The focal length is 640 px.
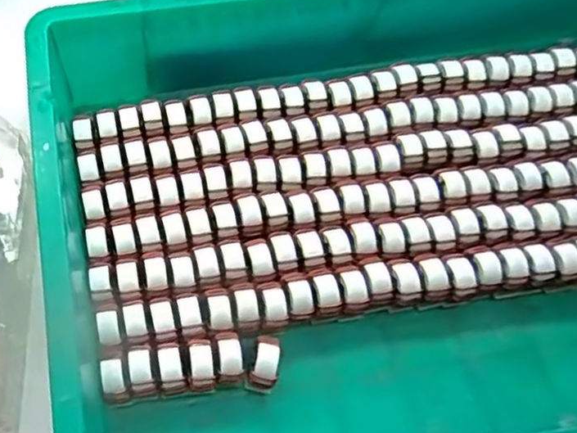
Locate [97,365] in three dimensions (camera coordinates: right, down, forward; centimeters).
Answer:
(-9.9, 7.7, 31.7)

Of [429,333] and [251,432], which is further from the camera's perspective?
[429,333]

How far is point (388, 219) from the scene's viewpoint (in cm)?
39.1

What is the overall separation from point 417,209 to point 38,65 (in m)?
0.234

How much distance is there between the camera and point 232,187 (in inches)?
15.14

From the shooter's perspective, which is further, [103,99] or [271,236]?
[103,99]

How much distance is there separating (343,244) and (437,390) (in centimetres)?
9.3

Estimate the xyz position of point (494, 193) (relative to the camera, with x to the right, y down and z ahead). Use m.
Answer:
(0.114, -0.013, 0.407)

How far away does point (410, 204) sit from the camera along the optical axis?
0.396m

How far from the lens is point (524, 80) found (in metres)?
0.456

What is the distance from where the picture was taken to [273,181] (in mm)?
388

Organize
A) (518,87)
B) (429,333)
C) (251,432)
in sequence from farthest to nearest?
(518,87)
(429,333)
(251,432)

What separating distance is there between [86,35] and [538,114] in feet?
0.940

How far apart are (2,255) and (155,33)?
0.164m

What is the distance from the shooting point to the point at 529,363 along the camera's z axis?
1.271ft

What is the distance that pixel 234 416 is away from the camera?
13.72 inches

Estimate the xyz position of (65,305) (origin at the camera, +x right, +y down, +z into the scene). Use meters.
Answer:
(-0.103, 0.041, 0.283)

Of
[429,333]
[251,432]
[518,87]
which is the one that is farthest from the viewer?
[518,87]

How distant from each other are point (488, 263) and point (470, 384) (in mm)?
66

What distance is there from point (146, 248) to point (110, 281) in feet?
0.095

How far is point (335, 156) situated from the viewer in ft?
1.317

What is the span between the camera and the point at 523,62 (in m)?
0.457

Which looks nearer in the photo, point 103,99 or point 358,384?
point 358,384
